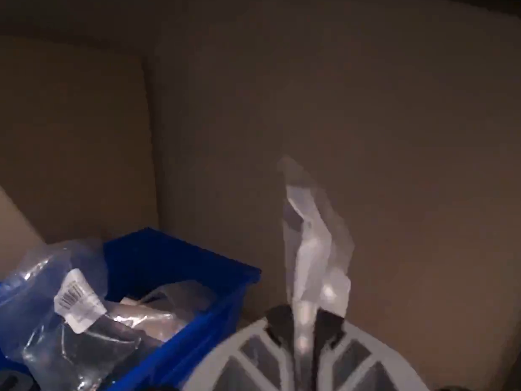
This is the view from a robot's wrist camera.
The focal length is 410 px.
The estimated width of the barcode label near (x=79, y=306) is 1.1 in.
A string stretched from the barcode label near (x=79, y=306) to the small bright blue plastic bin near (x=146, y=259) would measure 4.4 in.
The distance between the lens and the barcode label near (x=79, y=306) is 8.4 in.
